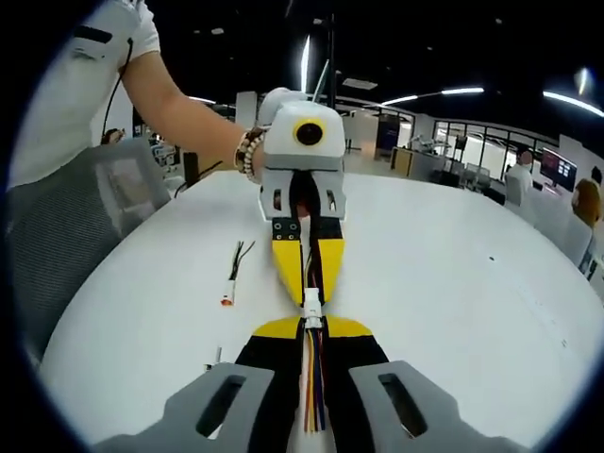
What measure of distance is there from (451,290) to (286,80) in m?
6.12

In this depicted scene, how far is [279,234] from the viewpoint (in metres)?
0.15

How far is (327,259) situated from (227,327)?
93 millimetres

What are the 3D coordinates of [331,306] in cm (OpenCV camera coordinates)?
(1.9, 6.4, 15.9)

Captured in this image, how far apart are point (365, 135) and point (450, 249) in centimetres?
589.4

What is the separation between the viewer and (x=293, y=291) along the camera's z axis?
0.438 ft

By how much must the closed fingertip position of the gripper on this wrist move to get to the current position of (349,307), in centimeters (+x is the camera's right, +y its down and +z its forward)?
(2.3, 1.0, 3.1)

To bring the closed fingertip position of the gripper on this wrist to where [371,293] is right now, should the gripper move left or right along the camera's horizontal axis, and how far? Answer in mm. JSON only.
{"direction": "right", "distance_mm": 46}

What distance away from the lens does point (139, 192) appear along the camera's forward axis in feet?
0.92

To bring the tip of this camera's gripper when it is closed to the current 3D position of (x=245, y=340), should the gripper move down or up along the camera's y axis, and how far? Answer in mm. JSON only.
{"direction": "down", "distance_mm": 24}

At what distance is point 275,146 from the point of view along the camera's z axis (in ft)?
0.57

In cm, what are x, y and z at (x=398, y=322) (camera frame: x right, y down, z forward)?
(7.4, 7.7, 14.2)

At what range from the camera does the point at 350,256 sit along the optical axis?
225 mm

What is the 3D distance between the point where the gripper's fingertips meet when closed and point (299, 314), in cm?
3.1

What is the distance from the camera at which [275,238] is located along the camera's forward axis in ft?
0.50

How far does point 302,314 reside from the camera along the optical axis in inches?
5.88

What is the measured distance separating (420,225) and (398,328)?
237 mm

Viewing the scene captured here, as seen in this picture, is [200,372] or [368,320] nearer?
[200,372]

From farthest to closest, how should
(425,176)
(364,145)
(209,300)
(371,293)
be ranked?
(364,145) > (425,176) > (371,293) > (209,300)

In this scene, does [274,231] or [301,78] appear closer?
[274,231]

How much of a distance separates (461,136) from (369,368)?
5.29m

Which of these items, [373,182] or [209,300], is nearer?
[209,300]

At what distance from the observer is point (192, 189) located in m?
0.43

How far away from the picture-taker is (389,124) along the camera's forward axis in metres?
5.04

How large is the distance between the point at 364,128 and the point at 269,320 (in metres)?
6.09

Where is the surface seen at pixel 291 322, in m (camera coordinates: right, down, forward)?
(-0.010, 0.052, 0.103)

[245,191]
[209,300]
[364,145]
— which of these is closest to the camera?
[209,300]
